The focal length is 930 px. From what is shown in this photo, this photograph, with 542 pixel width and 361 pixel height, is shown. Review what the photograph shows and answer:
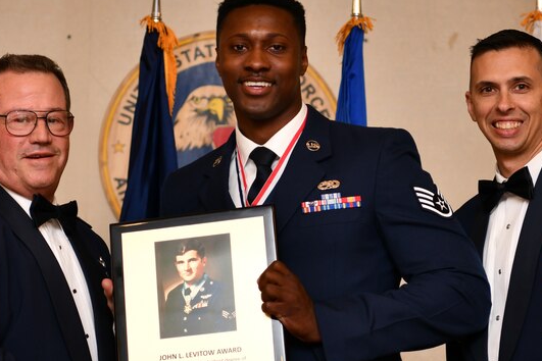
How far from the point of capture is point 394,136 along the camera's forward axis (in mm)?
2601

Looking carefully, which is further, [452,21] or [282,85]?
[452,21]

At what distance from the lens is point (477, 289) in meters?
2.46

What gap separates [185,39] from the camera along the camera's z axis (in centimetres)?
545

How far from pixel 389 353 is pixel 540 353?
524mm

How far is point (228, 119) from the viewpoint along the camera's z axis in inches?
212

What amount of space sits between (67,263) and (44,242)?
13 centimetres

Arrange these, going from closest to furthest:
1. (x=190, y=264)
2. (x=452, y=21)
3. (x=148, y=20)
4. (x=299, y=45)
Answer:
(x=190, y=264), (x=299, y=45), (x=148, y=20), (x=452, y=21)

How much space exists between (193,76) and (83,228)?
2618 mm

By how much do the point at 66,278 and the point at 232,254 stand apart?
1.74 feet

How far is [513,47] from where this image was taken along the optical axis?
9.87 feet

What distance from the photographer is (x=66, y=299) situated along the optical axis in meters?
2.49

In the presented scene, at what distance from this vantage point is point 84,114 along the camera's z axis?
536 cm

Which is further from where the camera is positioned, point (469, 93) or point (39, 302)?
point (469, 93)

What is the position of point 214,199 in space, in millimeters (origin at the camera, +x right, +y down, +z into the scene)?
(-163, 55, 2707)

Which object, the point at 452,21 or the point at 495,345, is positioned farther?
the point at 452,21

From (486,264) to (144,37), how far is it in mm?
2854

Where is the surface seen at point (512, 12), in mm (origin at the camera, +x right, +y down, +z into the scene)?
(1479, -1026, 5707)

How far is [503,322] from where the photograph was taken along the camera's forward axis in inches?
105

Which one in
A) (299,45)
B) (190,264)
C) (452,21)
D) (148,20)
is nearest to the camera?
(190,264)

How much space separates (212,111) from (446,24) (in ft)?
5.03

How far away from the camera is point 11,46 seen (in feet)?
17.8

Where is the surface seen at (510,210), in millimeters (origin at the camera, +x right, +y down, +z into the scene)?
(744, 93, 2886)
